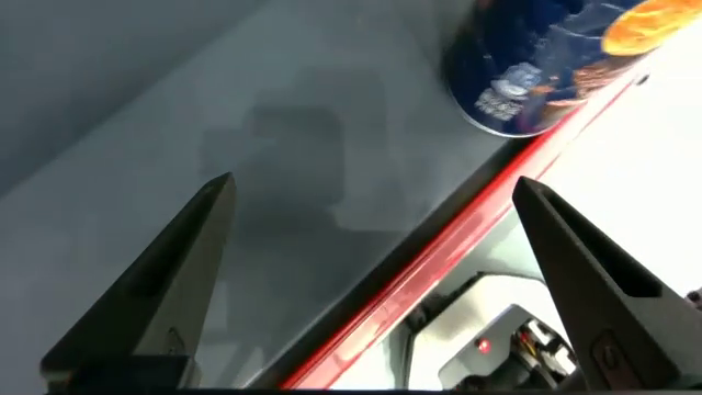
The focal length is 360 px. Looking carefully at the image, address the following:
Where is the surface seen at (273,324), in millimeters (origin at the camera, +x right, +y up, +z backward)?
(-32, -52, -157)

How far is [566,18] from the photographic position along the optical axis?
0.104 m

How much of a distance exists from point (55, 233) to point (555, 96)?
224 millimetres

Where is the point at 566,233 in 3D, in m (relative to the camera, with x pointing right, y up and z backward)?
(0.059, -0.007, -0.096)

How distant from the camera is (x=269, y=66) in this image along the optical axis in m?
0.184

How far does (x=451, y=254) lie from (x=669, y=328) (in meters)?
0.114

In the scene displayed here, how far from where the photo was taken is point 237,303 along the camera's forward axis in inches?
6.26

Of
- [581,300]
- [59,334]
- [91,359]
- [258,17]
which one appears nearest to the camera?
[91,359]

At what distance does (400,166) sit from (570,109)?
0.247ft

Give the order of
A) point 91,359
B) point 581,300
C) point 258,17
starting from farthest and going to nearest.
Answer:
point 258,17
point 581,300
point 91,359

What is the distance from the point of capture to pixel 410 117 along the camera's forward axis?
0.581ft

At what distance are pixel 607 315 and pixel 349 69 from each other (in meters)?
0.151

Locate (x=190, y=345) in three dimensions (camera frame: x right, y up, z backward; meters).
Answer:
(-0.039, -0.034, -0.088)

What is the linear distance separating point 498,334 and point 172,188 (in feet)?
2.963

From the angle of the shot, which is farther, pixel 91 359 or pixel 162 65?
pixel 162 65

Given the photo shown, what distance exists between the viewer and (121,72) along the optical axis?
0.602ft

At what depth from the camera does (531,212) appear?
0.376 feet

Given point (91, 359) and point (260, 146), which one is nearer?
point (91, 359)

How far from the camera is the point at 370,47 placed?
0.610ft

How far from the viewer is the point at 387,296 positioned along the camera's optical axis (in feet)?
0.539

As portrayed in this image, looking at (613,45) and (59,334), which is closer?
(613,45)

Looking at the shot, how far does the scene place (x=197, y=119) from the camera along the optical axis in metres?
0.178

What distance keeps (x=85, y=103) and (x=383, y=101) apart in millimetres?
150
